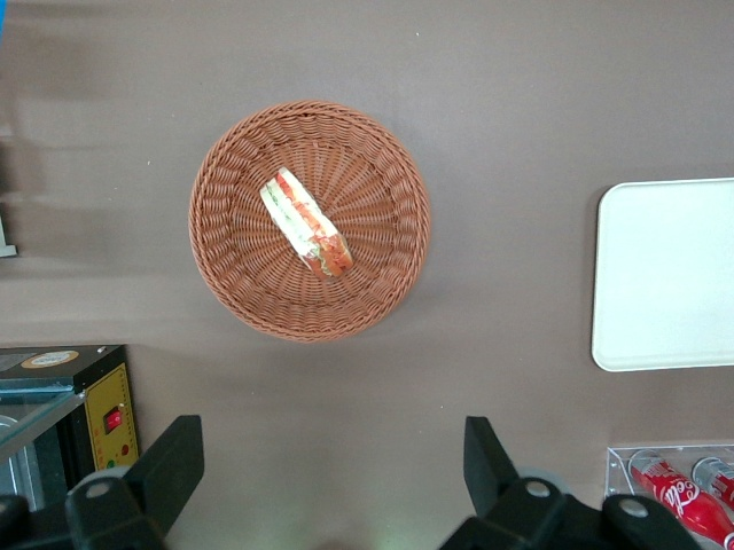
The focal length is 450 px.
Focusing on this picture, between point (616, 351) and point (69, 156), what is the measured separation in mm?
795

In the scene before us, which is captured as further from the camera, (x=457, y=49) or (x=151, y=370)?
(x=151, y=370)

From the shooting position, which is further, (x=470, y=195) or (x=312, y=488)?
(x=312, y=488)

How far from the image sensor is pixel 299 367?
63.6cm

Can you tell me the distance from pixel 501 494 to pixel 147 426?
2.189 feet

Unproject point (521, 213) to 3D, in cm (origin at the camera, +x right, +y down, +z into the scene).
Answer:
(20.4, -9.1, 60.1)

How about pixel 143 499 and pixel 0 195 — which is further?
pixel 0 195

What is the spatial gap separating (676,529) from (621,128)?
0.613 meters

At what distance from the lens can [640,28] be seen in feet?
1.835

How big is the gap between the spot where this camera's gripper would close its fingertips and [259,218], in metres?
0.457

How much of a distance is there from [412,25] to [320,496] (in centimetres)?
67.3

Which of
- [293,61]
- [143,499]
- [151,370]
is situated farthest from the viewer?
[151,370]

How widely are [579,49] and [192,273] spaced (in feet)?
1.924

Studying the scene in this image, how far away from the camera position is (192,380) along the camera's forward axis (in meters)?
0.637

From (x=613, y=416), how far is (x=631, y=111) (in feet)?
1.417

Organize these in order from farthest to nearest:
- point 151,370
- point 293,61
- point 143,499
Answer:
1. point 151,370
2. point 293,61
3. point 143,499

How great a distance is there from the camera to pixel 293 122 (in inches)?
21.16

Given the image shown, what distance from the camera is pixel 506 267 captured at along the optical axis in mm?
614

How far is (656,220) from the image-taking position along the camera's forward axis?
60.3 centimetres

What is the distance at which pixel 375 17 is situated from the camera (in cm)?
55.2

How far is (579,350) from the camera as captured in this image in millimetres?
639

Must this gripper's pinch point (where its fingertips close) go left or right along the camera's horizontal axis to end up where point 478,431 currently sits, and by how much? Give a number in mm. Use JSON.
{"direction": "right", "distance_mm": 45}

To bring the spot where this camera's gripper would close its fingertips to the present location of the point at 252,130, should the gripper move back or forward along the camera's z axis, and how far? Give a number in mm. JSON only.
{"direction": "forward", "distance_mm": 365}

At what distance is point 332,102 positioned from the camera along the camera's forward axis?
0.519 metres

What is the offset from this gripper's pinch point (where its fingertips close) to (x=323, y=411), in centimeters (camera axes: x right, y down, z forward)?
(-5.5, 13.9, 48.6)

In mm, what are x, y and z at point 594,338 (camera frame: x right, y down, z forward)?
(321, 82, 632)

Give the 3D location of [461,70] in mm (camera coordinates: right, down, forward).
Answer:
(117, -269, 565)
